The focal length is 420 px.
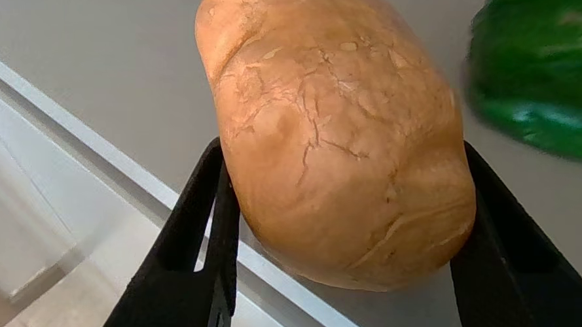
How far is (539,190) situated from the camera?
145 mm

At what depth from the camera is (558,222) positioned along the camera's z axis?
0.452 feet

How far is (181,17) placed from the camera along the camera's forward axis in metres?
0.198

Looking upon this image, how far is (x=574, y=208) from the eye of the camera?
0.461ft

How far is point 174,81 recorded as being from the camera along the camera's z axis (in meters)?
0.173

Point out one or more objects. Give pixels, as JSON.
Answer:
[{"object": "tan-brown potato", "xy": [330, 117]}]

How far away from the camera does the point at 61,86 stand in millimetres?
172

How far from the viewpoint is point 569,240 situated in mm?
134

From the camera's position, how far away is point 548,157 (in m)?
0.155
